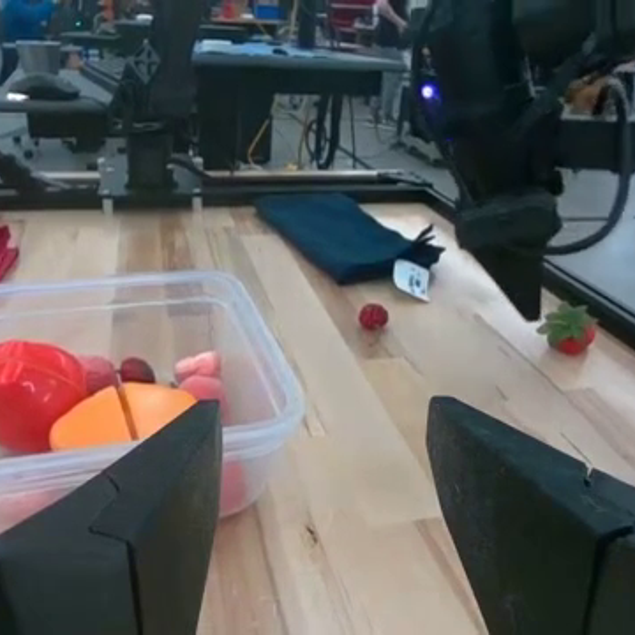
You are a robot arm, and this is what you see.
Operator: Where should a robot be, right or left of the red tomato at <29, 376>, to pull it away from the side edge of the picture it's nearest?
Robot: right
Operator: Suppose the red tomato at <29, 376> gets towed away from the strawberry at <570, 325>. Which side of the red tomato at <29, 376> is at the front, left or right?
Robot: left
